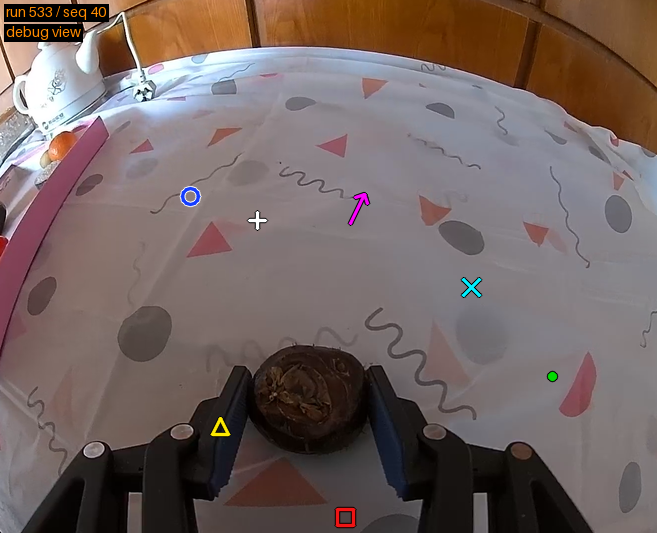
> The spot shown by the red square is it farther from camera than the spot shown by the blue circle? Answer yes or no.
no
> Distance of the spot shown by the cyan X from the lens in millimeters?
roughly 151 millimeters
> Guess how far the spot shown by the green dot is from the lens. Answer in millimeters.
roughly 118 millimeters
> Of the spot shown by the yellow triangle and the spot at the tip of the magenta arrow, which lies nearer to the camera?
the spot shown by the yellow triangle
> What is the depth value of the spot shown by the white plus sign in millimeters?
roughly 178 millimeters
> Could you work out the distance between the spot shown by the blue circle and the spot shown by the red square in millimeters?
roughly 206 millimeters
